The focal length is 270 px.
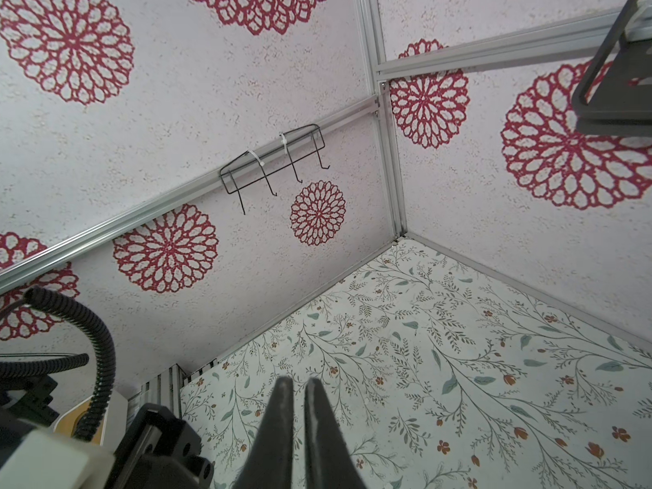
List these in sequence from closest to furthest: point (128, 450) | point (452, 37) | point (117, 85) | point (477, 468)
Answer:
point (128, 450)
point (477, 468)
point (117, 85)
point (452, 37)

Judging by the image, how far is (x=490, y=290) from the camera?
0.61 metres

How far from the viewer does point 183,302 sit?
63.0 cm

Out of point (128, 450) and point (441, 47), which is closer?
point (128, 450)

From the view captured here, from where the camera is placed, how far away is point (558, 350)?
48.9cm

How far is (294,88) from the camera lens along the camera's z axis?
0.59 m

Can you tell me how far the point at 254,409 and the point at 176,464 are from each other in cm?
45.3

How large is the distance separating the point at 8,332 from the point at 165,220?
1.143 ft

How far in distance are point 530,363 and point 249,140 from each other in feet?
2.11

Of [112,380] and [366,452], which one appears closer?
[112,380]

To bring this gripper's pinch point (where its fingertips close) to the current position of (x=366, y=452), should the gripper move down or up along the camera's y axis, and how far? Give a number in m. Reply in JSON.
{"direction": "down", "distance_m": 0.253}

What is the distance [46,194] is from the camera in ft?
1.43

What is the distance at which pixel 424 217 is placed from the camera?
79.5cm

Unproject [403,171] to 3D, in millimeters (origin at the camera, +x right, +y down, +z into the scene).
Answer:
(210, -191, 779)

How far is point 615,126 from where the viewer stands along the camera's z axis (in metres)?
0.32

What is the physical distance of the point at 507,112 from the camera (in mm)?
498

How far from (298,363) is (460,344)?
0.32 m

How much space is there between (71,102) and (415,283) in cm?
75.7

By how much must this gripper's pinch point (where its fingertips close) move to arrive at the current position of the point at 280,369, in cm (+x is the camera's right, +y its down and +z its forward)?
(-9.1, 20.3, 49.4)

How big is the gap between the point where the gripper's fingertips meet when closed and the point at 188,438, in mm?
122

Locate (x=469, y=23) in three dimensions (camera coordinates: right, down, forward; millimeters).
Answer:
(237, -348, 474)

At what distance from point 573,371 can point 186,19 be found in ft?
2.74

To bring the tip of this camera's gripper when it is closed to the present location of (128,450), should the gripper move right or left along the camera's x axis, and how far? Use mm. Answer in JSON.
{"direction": "left", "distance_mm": 96}

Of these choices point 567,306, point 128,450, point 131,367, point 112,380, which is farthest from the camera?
point 131,367

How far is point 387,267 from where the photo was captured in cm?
74.9

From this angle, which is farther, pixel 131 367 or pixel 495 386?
pixel 131 367

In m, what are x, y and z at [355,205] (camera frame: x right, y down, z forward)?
(0.080, -0.107, 0.791)
